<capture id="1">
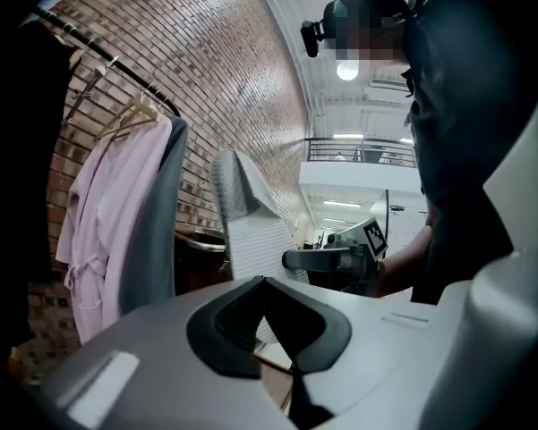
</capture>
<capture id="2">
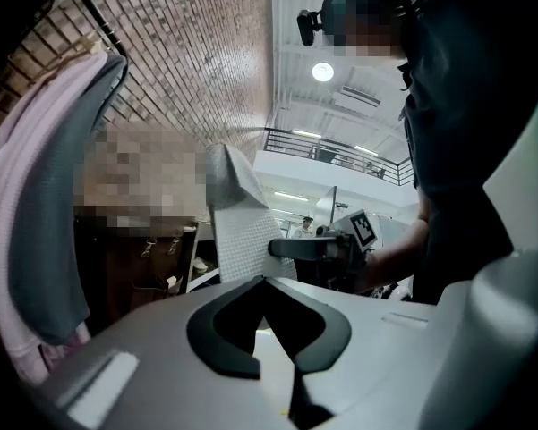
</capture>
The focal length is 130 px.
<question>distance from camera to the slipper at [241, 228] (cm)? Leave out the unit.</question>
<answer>18.4</answer>
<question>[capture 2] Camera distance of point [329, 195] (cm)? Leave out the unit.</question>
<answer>170.8</answer>
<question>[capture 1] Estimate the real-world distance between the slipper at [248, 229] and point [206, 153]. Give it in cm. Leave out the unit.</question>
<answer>84.4</answer>
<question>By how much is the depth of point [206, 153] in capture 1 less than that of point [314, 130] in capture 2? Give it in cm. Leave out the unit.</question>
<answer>376.2</answer>
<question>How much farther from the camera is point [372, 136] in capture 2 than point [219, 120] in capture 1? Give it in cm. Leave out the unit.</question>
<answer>319.1</answer>
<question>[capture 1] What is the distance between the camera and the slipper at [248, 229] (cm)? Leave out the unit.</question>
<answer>17.8</answer>
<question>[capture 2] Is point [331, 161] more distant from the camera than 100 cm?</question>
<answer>yep</answer>
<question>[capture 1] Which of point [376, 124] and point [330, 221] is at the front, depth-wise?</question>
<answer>point [376, 124]</answer>
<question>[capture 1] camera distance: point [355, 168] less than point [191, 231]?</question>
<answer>nope</answer>
